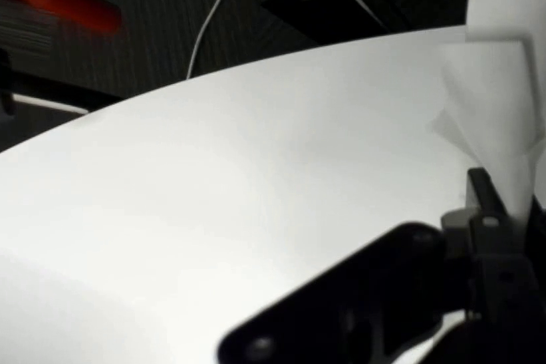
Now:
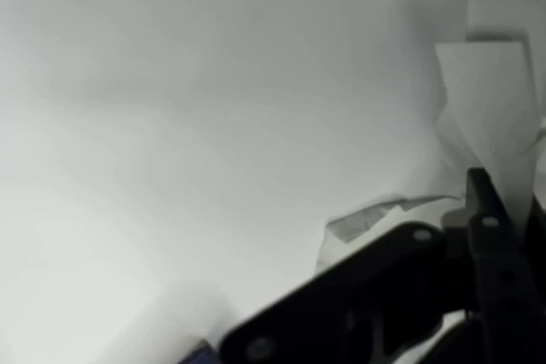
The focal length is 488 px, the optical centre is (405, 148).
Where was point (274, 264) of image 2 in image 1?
hidden
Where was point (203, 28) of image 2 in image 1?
[352, 155]
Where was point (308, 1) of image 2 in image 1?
[436, 147]
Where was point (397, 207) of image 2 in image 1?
hidden
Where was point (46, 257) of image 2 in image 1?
[207, 311]
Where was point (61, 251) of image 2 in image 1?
[219, 308]
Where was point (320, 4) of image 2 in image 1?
[445, 151]
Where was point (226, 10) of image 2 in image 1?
[371, 145]
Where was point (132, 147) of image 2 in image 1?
[285, 237]
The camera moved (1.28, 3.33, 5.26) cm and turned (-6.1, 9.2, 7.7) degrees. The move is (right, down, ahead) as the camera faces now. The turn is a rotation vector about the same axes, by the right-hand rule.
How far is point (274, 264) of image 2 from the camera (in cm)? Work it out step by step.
In image 1: hidden, so can't triangulate
Depth by eye ~ 20.5 cm
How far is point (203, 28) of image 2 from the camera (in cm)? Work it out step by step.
In image 1: (352, 155)
Lens distortion: small
Without the rotation = (352, 155) rotated by (6.1, -9.2, -7.7) degrees = (268, 115)
Disparity in y = 115 - 28 = 87 px
Pixels from centre = 115 - 148 = -33 px
Depth = (focal length * move down - pixels from centre * move ahead) / disparity = (488 * 3.33 - (-33) * 5.26) / 87 = (1625.04 - (-173.58)) / 87 = 1798.62 / 87 = 20.7 cm
